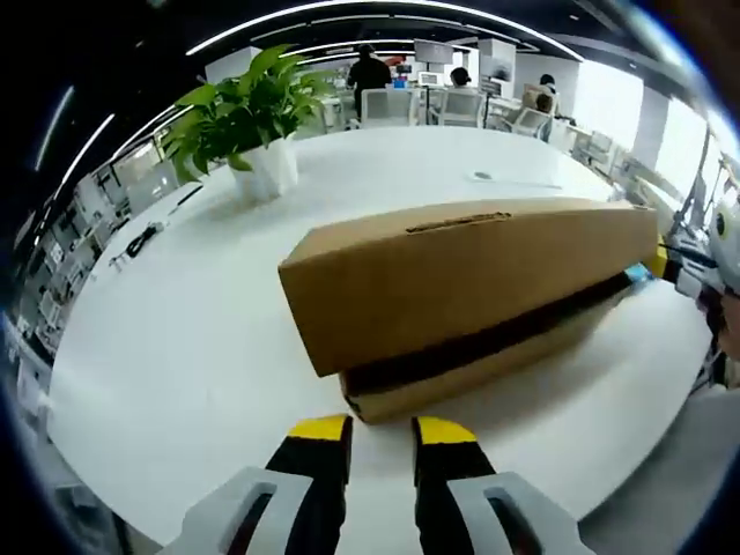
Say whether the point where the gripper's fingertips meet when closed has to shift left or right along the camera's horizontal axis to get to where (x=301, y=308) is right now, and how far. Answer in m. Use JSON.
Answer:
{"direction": "left", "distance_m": 0.033}

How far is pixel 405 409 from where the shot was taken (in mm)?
187

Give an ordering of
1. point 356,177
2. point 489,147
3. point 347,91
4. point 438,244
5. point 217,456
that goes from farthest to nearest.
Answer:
point 347,91 > point 489,147 > point 356,177 > point 217,456 > point 438,244

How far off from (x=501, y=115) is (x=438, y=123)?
3.470 ft

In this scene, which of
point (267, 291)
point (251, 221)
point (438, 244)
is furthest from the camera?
point (251, 221)

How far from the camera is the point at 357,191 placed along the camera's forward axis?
43.6 cm

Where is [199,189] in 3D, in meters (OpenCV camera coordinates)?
(-0.655, -0.397, 0.623)

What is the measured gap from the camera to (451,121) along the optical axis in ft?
6.429

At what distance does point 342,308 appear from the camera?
10.6cm

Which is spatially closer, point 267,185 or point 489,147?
point 267,185

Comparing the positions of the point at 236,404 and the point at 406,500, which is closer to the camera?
the point at 406,500

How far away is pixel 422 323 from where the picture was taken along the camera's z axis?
4.61 inches

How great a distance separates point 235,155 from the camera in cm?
31.3

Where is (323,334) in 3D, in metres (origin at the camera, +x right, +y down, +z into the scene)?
(-0.027, 0.016, 0.110)

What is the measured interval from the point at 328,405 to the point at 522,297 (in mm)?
178

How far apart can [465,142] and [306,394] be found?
830 mm

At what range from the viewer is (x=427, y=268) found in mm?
106

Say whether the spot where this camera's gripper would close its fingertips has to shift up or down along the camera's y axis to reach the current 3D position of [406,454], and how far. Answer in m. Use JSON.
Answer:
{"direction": "down", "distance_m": 0.077}

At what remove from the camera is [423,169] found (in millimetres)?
493

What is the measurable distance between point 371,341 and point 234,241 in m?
0.388

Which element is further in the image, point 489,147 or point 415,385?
point 489,147

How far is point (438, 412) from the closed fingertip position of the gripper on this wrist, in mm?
97

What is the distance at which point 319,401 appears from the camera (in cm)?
20.4

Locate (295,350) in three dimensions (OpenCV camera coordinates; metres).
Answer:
(-0.090, 0.053, 0.237)

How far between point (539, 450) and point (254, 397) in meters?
0.277

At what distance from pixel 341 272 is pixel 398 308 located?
0.101 ft

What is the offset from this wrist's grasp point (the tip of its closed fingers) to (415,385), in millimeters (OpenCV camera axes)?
(23, 1, 15)
